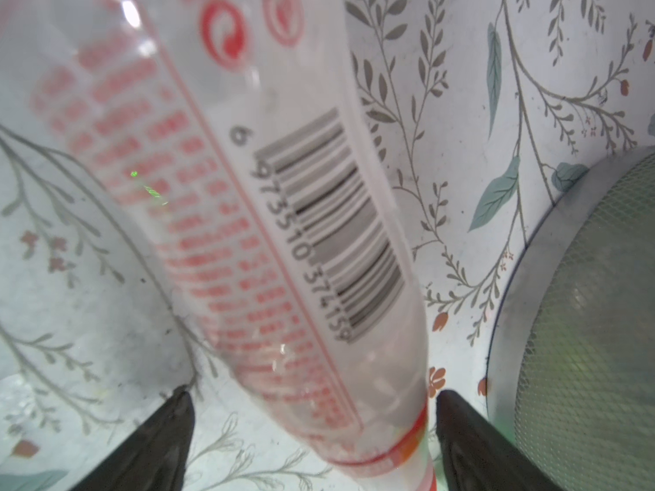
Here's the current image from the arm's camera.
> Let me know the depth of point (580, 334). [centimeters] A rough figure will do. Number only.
12
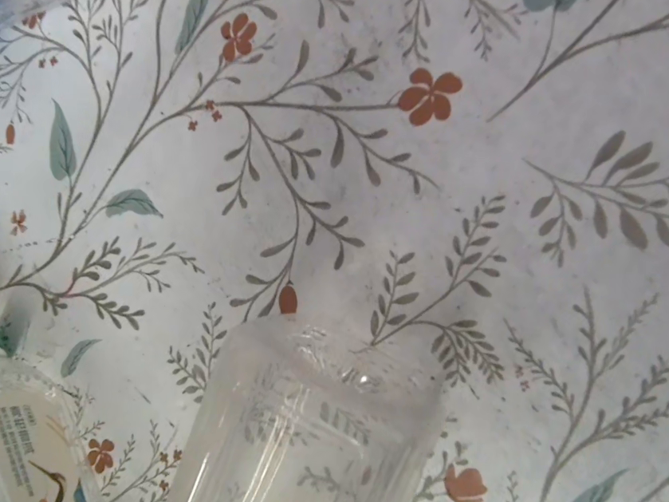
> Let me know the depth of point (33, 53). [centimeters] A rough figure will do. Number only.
24
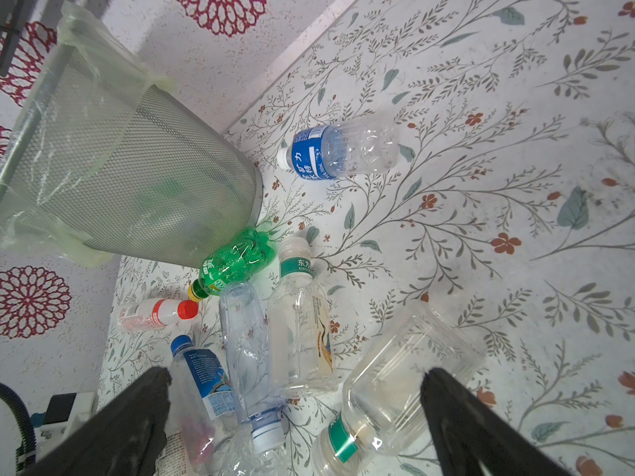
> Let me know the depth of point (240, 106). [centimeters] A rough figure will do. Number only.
59
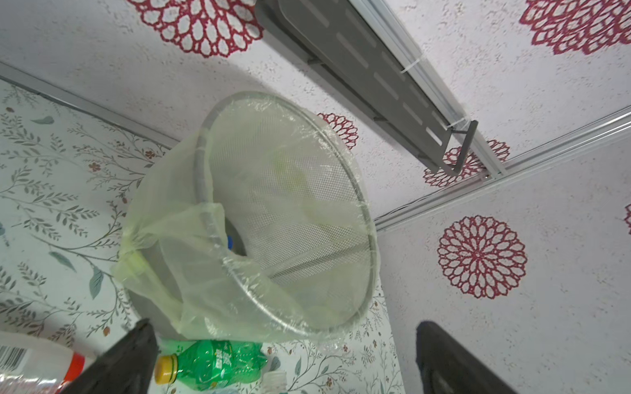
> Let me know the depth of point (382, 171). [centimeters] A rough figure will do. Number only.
75
